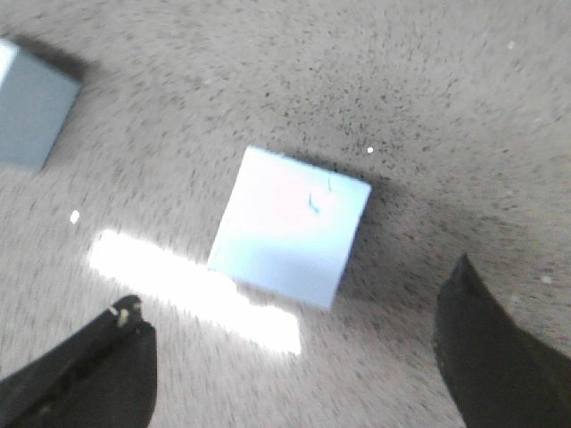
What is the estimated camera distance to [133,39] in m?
0.267

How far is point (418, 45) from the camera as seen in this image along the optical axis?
25.6cm

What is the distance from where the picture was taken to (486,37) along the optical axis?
25.4 cm

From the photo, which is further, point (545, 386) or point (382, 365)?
point (382, 365)

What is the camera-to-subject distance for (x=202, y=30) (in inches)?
10.40

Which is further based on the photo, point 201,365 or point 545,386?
point 201,365

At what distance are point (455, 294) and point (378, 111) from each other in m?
0.167

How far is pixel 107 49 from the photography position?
267 mm

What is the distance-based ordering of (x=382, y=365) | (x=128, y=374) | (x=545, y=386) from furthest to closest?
(x=382, y=365) → (x=128, y=374) → (x=545, y=386)

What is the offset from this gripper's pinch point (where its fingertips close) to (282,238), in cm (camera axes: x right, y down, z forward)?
(-0.3, -1.6, 7.8)

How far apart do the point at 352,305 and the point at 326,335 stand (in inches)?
0.89

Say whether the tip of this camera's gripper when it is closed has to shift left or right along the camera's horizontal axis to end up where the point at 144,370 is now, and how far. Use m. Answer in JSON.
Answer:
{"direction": "left", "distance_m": 0.037}

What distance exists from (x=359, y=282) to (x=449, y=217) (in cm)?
6.3

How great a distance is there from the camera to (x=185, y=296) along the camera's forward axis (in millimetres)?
256

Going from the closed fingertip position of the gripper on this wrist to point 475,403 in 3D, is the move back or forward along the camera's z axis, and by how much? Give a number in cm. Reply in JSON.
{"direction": "back", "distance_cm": 2.1}

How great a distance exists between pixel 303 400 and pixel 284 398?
0.037 ft

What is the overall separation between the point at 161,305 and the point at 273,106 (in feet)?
0.439

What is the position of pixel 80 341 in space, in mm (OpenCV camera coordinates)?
(-41, 28, 89)

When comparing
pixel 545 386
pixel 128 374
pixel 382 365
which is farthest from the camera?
pixel 382 365

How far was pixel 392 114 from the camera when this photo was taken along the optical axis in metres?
0.255

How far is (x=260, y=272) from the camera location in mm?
194

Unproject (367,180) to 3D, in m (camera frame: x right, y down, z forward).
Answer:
(0.049, -0.013, 0.253)

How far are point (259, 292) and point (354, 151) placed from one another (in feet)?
0.323

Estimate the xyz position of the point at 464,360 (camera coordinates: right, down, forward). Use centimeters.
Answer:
(4.1, 3.5, 9.9)

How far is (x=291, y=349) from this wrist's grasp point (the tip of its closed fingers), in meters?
0.144

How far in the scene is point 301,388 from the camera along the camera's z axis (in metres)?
0.250

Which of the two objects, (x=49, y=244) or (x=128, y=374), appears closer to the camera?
(x=128, y=374)
